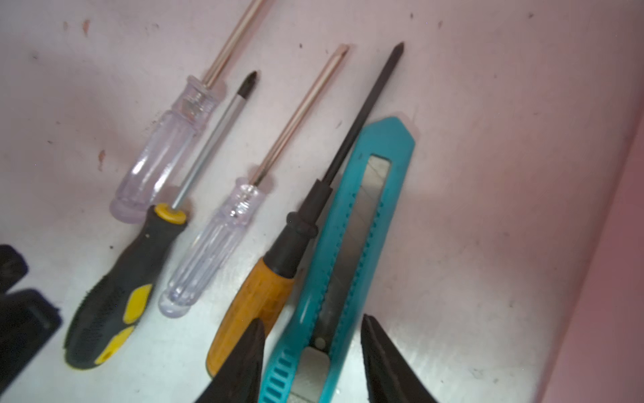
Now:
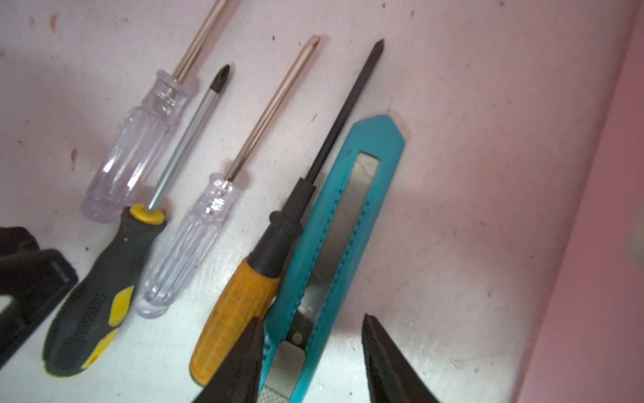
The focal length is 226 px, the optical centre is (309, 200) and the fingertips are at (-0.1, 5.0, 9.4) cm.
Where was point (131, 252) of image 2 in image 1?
[152, 250]
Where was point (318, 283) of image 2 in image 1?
[337, 287]
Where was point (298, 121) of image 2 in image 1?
[322, 127]
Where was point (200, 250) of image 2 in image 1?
[223, 252]
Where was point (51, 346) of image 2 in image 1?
[71, 334]
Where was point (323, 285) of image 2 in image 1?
[342, 289]
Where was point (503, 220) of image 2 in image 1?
[526, 230]
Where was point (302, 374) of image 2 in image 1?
[328, 379]
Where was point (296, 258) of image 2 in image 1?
[315, 262]
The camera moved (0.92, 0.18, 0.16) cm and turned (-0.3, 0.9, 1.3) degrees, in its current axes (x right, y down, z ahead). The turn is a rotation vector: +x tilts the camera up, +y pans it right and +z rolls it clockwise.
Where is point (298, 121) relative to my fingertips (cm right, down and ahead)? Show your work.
Same point in image 1: (322, 127)
Lens distortion: small
Corrected for the turn = (322, 127) rotated by (0.3, -0.9, -1.3) degrees = (317, 126)
Disparity in x = 317 - 298 = 19 px
Pixels from centre = 317 - 309 = 8 px
Depth = (focal length * move right - pixels from centre * move ahead) / disparity = (226 * 0.92 - 8 * 0.16) / 19 = (207.92 - 1.28) / 19 = 206.64 / 19 = 10.9 cm
Right of the camera ~ -0.6 cm
Down from the camera ~ -3.6 cm
Offset = (right, down, depth) - fingertips = (-0.6, -3.6, 10.9) - (-0.1, 5.0, 9.4) = (-0.5, -8.6, 1.5) cm
Between the fingers? no
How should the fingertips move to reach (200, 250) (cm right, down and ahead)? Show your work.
Same point in image 1: (223, 252)
Lens distortion: small
Corrected for the turn = (223, 252) rotated by (0.3, -0.9, -1.3) degrees = (220, 253)
Disparity in x = 220 - 200 = 20 px
Pixels from centre = 220 - 309 = -89 px
Depth = (focal length * move right - pixels from centre * move ahead) / disparity = (226 * 0.92 - (-89) * 0.16) / 20 = (207.92 - (-14.24)) / 20 = 222.16 / 20 = 11.1 cm
Right of the camera ~ -5.4 cm
Down from the camera ~ 2.3 cm
Offset = (right, down, depth) - fingertips = (-5.4, 2.3, 11.1) - (-0.1, 5.0, 9.4) = (-5.3, -2.7, 1.7) cm
Between the fingers? no
